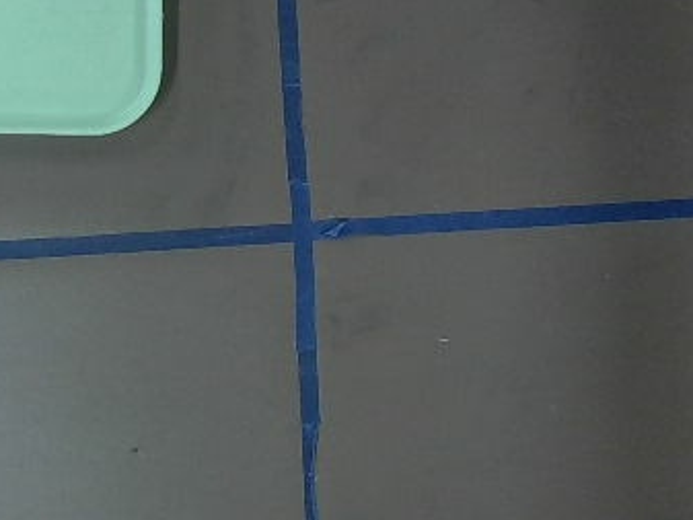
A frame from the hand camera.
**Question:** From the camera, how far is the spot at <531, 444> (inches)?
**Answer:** 21in

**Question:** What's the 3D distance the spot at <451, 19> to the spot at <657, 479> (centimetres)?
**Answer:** 27cm

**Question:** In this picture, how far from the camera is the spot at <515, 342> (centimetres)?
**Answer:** 52cm

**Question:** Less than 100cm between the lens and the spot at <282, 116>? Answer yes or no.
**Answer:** yes

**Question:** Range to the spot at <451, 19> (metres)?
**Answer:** 0.50m

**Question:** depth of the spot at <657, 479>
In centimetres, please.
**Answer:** 53cm

